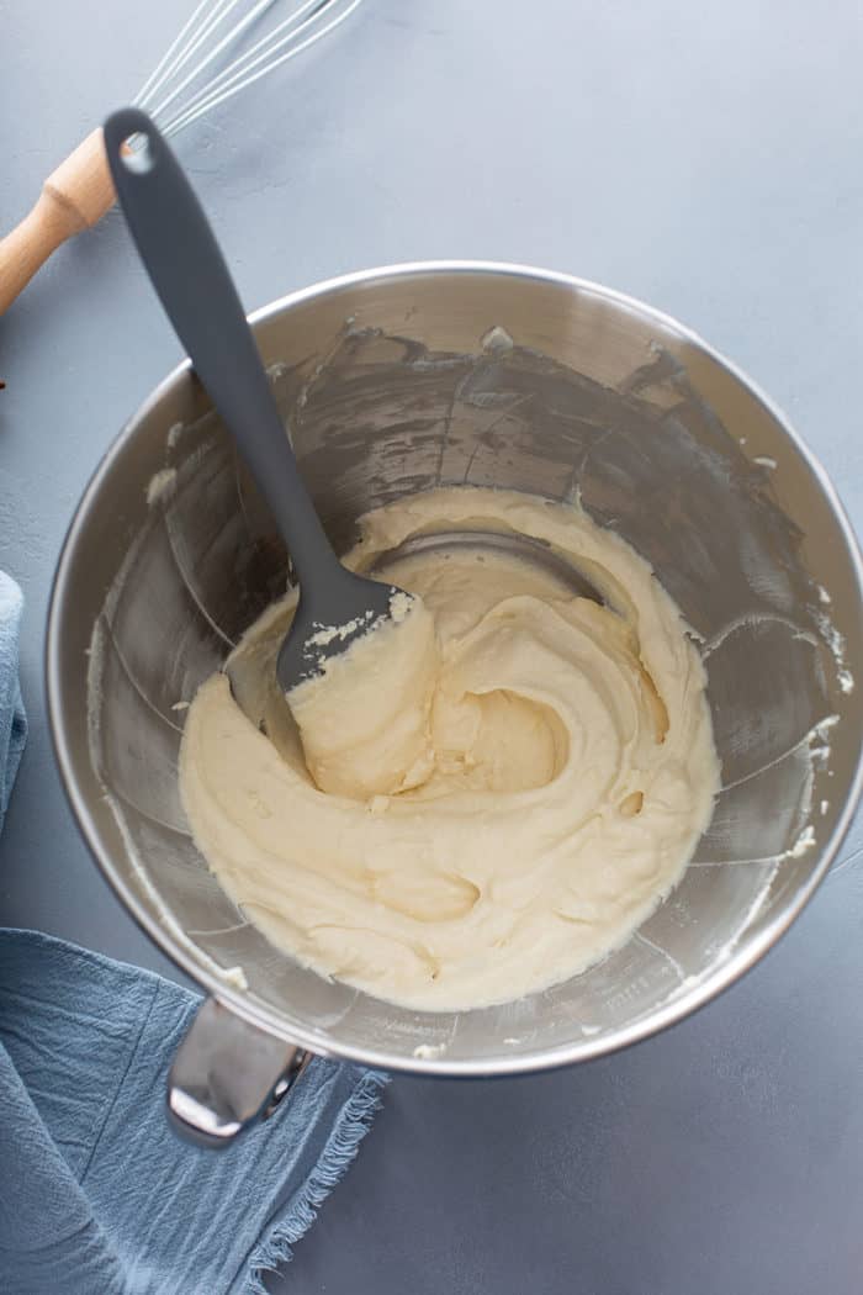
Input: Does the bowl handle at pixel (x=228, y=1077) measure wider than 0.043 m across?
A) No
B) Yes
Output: A
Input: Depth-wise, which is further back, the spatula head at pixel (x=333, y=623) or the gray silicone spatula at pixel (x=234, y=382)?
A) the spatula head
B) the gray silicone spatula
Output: A
